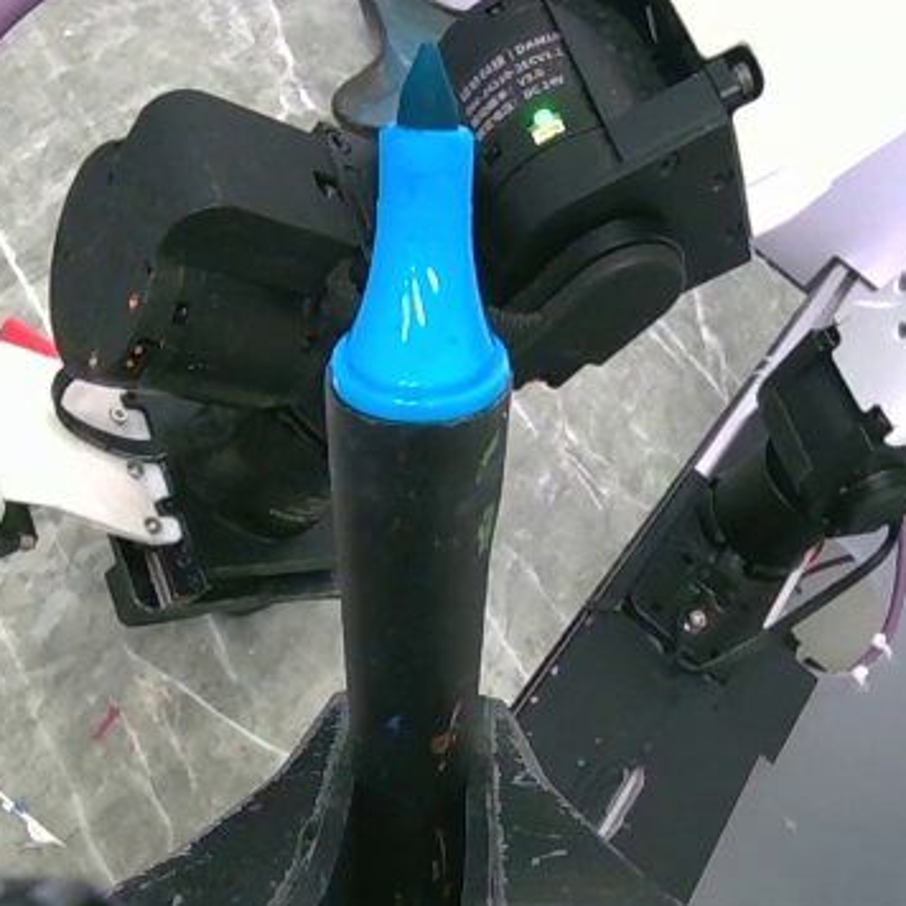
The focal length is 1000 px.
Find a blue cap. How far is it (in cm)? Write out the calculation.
Location: (418, 357)
Opposite edges: (421, 131), (421, 421)
Apparent size = 421 − 131 = 290 px
Actual size ≈ 2.2 cm
Depth = focal length × actual size / apparent size = 1000 × 2.2 / 290 = 7.6 cm
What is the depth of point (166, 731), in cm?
41.3
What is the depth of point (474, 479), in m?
0.086
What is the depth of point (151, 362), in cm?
23.1
